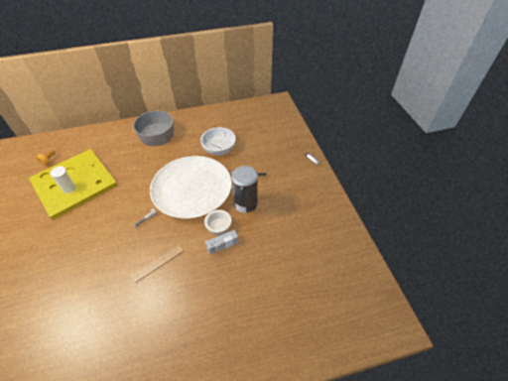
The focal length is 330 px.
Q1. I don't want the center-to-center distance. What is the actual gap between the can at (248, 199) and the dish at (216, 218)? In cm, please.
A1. 3.5

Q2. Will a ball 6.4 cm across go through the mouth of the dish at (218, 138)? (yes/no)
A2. yes

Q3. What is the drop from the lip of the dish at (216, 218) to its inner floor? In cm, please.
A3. 2.3

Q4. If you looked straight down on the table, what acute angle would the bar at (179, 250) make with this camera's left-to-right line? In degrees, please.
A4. 39

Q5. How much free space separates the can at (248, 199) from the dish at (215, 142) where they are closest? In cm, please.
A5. 15.9

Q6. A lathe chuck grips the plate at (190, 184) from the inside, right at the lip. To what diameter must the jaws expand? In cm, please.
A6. 22.0

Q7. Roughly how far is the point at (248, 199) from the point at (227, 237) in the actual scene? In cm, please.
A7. 11.0

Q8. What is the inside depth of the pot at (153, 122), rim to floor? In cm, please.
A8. 4.5

